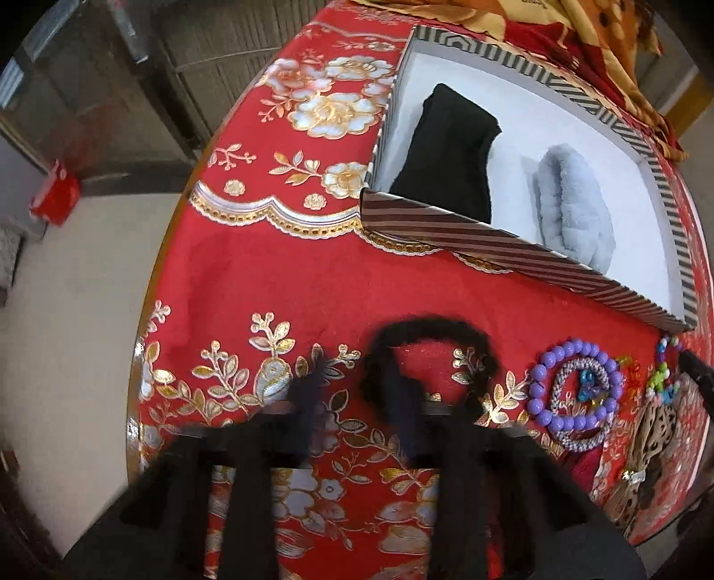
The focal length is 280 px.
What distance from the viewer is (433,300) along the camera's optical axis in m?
0.137

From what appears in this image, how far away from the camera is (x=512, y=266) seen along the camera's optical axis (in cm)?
13.2

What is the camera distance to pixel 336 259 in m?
0.142

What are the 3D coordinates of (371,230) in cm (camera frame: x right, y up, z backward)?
(1.0, 3.3, -14.5)

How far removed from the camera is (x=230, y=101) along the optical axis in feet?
2.471

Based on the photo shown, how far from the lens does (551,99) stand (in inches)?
7.12

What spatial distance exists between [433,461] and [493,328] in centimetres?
9.0

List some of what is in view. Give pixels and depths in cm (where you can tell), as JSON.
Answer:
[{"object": "black cloth roll", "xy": [451, 142], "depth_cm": 11.9}, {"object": "purple bead bracelet", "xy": [575, 393]}, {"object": "leopard clip", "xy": [656, 428]}, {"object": "black bead bracelet", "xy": [428, 330]}, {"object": "grey fluffy roll", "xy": [570, 209], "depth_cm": 11.7}, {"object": "striped box", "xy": [512, 249], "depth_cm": 11.5}]

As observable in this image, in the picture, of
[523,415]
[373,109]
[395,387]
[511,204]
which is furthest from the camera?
[373,109]

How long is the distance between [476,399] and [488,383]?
1.1cm

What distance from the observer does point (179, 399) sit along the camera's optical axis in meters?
0.118

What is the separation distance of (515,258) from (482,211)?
0.096 ft

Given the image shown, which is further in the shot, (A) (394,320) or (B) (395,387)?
(A) (394,320)

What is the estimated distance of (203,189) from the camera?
0.455 feet

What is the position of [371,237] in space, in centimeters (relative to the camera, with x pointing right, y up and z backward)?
(0.9, 2.9, -14.5)

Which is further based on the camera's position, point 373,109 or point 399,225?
point 373,109

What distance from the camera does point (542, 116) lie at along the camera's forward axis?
0.177 metres

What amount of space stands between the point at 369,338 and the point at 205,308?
0.287ft
